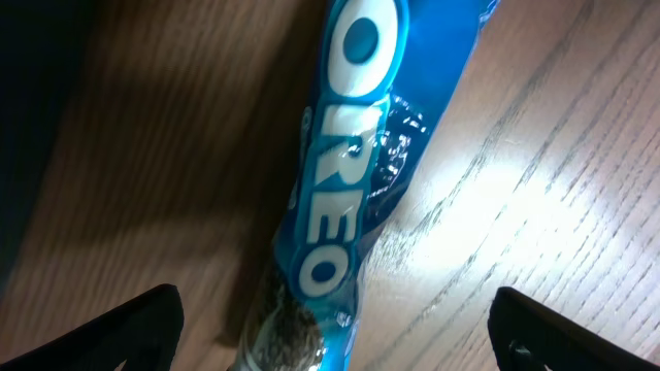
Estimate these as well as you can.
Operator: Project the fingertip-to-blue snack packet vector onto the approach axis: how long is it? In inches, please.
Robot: 0.6 inches
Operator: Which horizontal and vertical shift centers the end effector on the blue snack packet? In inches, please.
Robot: Right: 0.6 inches, then up: 2.7 inches
